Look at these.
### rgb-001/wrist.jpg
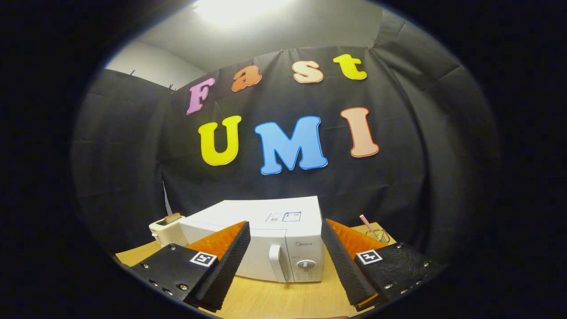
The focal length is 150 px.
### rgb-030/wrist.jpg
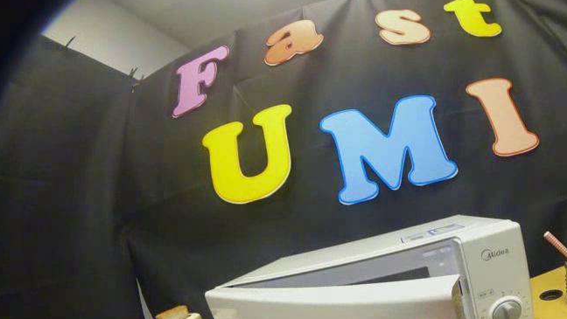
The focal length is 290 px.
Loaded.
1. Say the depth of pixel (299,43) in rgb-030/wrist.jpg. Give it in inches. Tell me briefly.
The depth is 38.3in.
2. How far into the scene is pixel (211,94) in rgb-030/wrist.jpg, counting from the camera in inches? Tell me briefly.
Roughly 40.6in.
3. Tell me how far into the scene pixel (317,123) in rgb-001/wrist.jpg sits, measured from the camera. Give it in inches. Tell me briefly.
Its depth is about 26.9in.
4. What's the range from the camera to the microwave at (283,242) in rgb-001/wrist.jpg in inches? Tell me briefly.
Roughly 9.6in from the viewpoint.
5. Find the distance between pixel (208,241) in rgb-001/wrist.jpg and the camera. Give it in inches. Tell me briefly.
Its depth is about 3.6in.
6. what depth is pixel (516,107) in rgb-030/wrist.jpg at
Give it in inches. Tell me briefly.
Its depth is about 24.3in.
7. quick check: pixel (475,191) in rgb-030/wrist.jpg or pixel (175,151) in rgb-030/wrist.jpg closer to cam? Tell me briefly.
Pixel (475,191) in rgb-030/wrist.jpg is closer to the camera.
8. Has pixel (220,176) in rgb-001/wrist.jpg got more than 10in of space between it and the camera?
Yep
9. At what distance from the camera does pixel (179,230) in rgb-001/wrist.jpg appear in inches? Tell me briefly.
18.5in from the camera.
